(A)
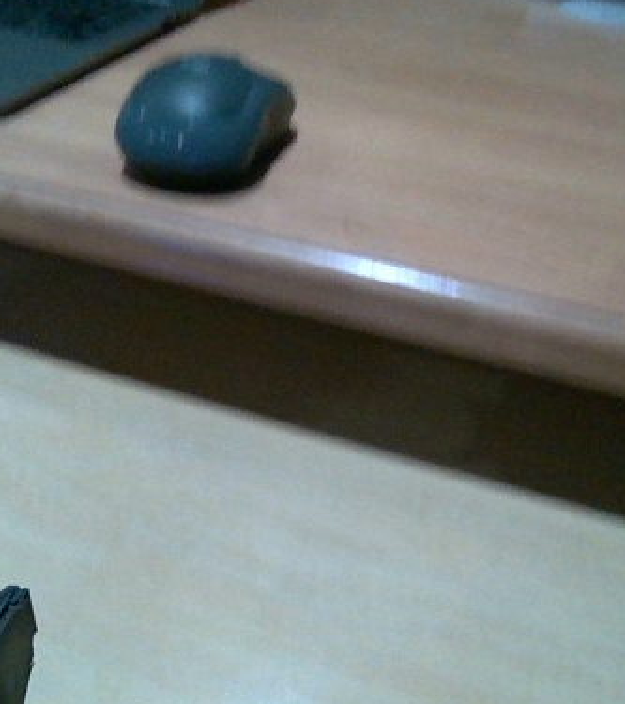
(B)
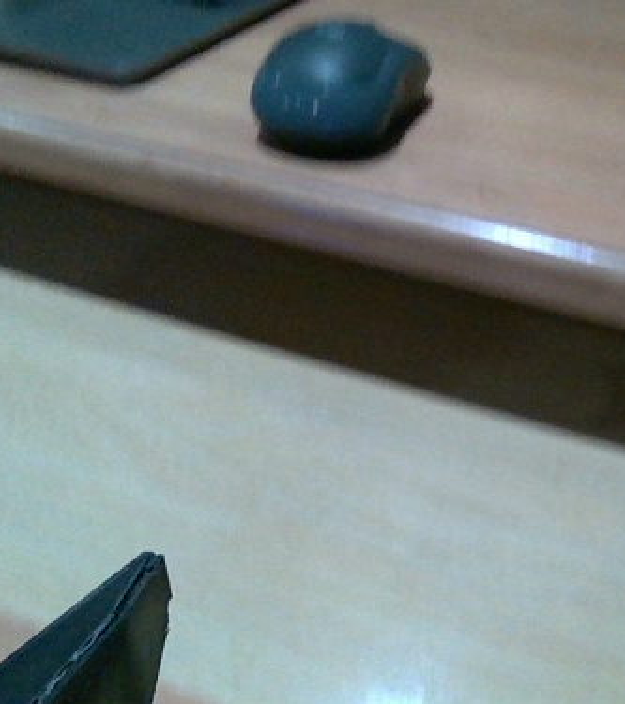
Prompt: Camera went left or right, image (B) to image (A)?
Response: Right

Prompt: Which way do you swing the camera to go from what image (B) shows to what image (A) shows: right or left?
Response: Right

